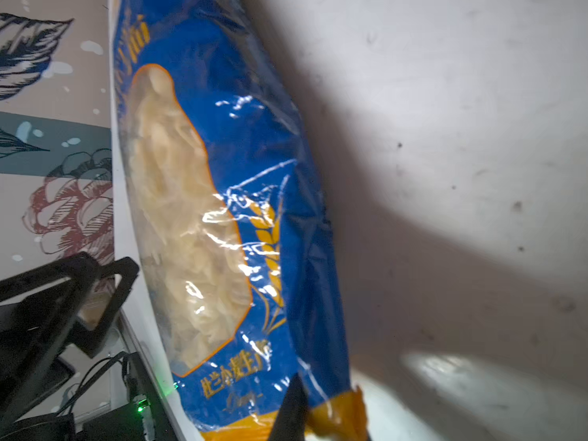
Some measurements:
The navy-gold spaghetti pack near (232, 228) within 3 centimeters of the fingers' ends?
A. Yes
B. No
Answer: B. No
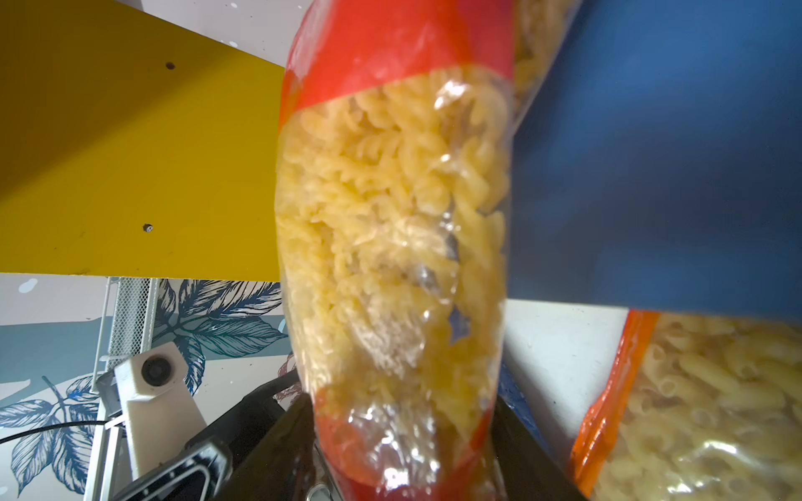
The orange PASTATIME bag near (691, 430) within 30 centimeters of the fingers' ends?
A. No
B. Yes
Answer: B. Yes
